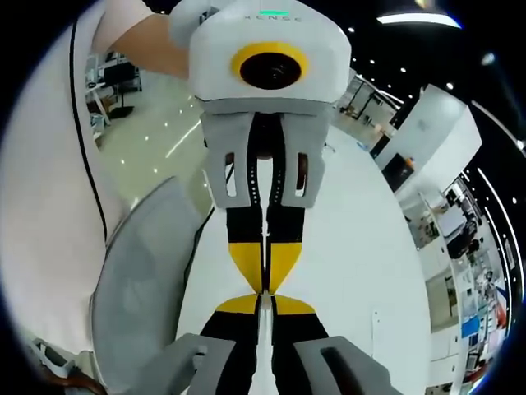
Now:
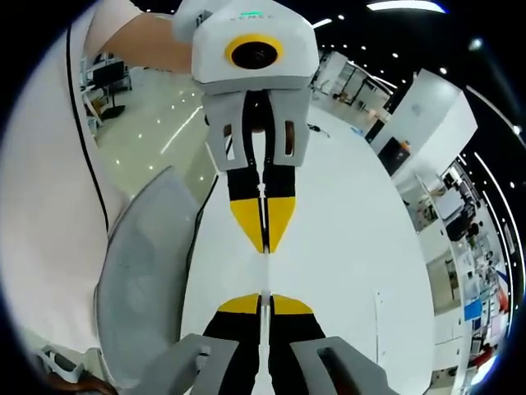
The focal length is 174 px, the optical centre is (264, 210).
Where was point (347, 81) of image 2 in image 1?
[354, 95]
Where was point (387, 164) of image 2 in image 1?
[390, 180]
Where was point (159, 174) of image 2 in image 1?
[160, 185]
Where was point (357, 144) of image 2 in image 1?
[363, 160]
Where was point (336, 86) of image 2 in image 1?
[343, 100]
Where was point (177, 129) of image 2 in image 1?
[184, 134]
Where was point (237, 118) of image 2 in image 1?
[241, 146]
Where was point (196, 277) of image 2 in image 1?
[194, 290]
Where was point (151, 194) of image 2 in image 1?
[152, 204]
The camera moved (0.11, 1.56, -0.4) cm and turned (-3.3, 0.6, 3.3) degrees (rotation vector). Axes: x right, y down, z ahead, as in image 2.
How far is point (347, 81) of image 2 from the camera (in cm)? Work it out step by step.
Match in image 1: (354, 95)
Lens distortion: too large to triangulate
Depth ≈ 448.7 cm
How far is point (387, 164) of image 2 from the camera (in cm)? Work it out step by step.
Match in image 1: (390, 180)
Lens distortion: too large to triangulate
Depth ≈ 216.8 cm
